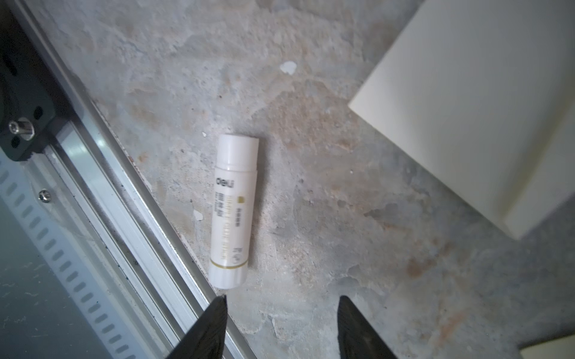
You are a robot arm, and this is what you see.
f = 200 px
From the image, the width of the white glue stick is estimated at 2.5 cm.
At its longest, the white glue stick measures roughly 9.8 cm.
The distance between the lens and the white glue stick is 12.3 cm.
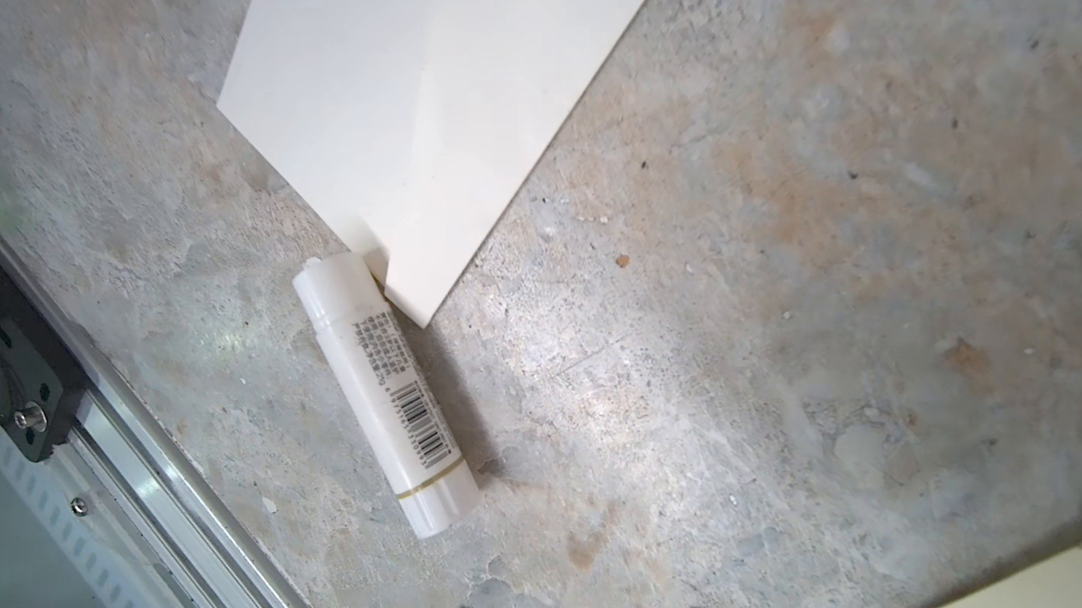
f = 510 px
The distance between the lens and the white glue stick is 16.1 cm.
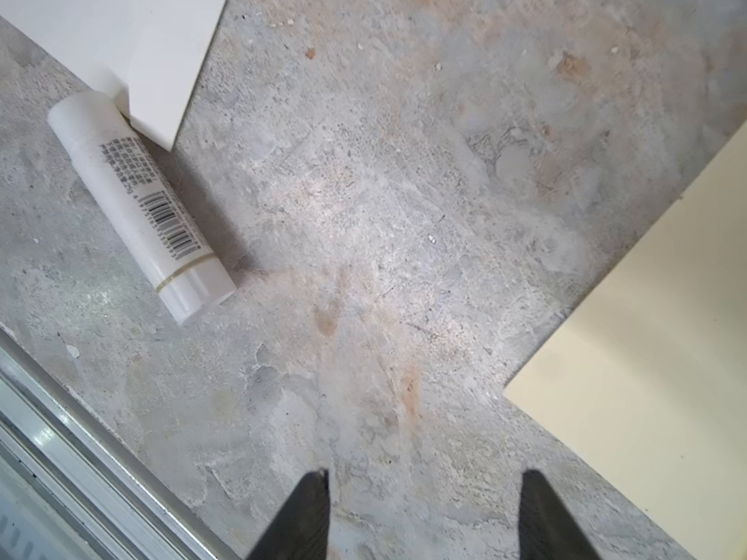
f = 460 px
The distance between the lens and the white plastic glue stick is 17.1 cm.
